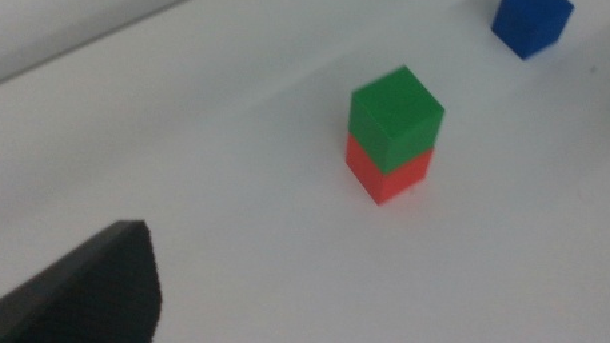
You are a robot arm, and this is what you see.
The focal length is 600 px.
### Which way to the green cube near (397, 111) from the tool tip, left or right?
right

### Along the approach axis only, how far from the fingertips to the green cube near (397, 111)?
29.7 cm

